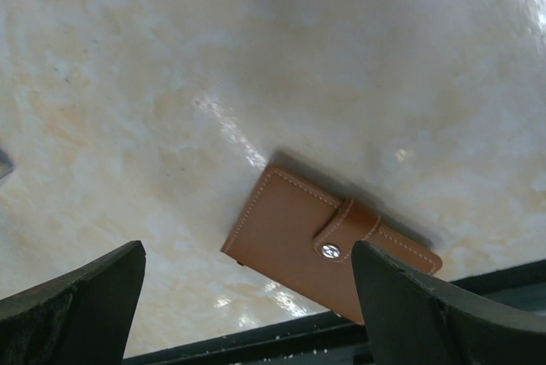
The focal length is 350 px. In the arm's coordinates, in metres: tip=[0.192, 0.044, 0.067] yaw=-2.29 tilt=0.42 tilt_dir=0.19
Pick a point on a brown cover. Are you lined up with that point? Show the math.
Brown cover: pixel (293, 220)
Where the gripper would land: (276, 189)
Error right in the image ≈ 0.010 m
Error up in the image ≈ -0.018 m
Image right, in the arm's axes = (cos(yaw), sin(yaw)) = (cos(-2.29), sin(-2.29)) = (-0.659, -0.752)
Image up, in the arm's axes = (-sin(yaw), cos(yaw)) = (0.752, -0.659)
Move = error right × image right + error up × image up = 0.010 × (-0.659, -0.752) + (-0.018) × (0.752, -0.659) = (-0.020, 0.004) m
Target = tip + move = (0.192, 0.044) + (-0.020, 0.004) = (0.172, 0.048) m
Distance to move = √((-0.020)² + 0.004²) = 0.02040 m
Lined up (within 0.02 m)? 0.02040 ≥ 0.02, so no
